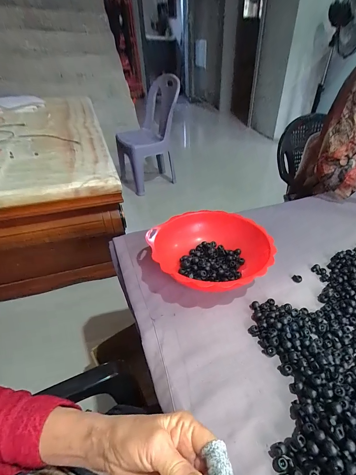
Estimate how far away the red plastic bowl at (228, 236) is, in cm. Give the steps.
Edges: (150, 249), (276, 249)
True size ≈ 26.3 cm
Size in pixels = 276 - 150 = 126 px
Focal length ≈ 260 px
Distance from the camera = focal length · true size / size in pixels = 260 · 26.3 / 126 = 54.3 cm
